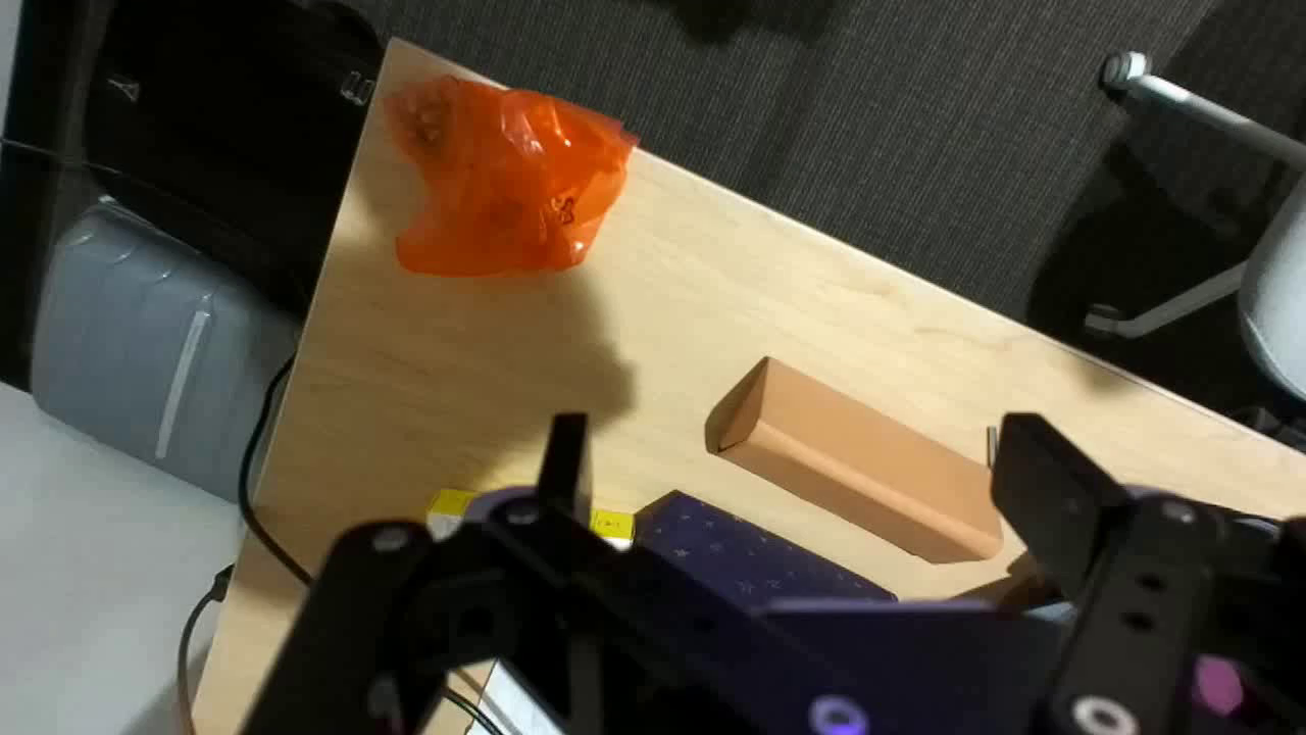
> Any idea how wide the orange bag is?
115 millimeters.
